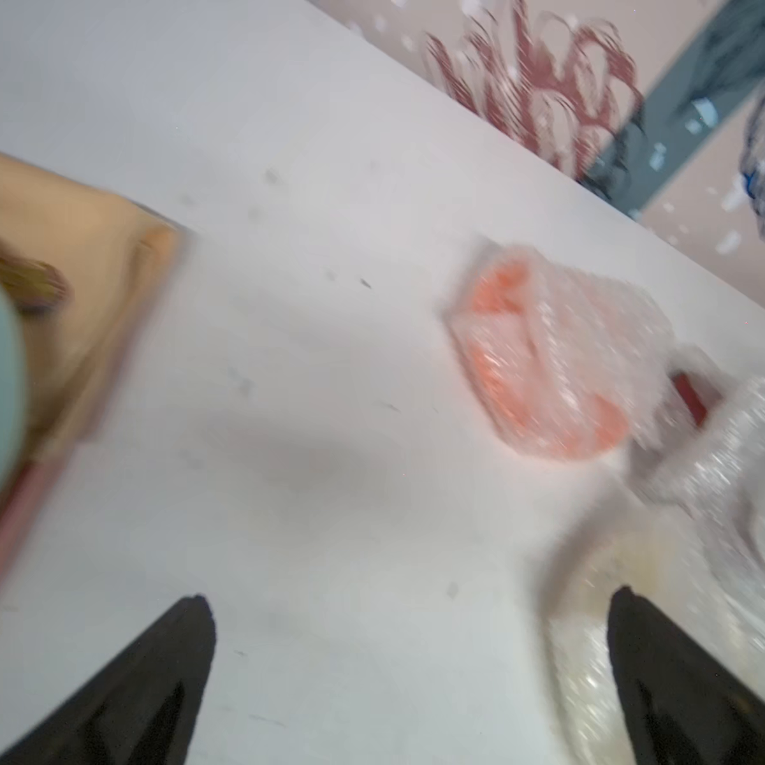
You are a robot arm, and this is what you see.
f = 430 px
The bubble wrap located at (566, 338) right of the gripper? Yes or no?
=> yes
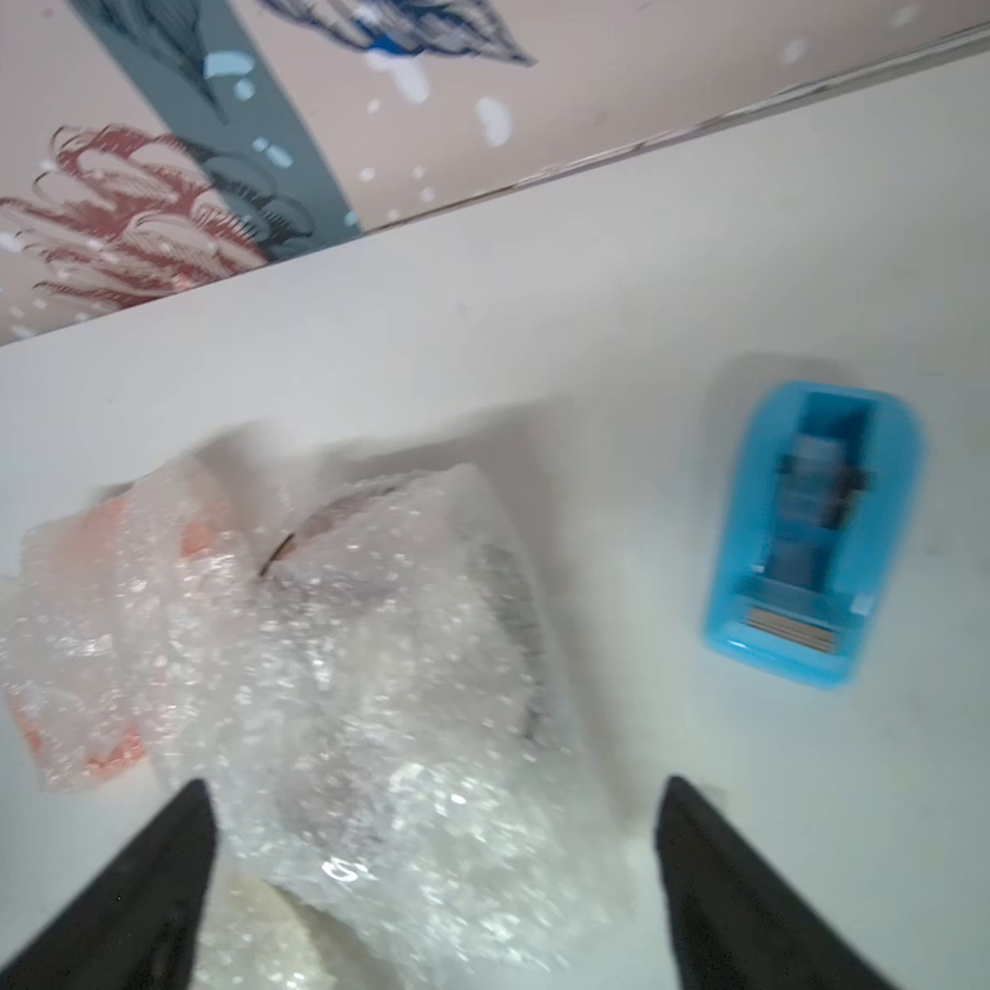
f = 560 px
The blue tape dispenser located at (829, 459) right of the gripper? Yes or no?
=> yes
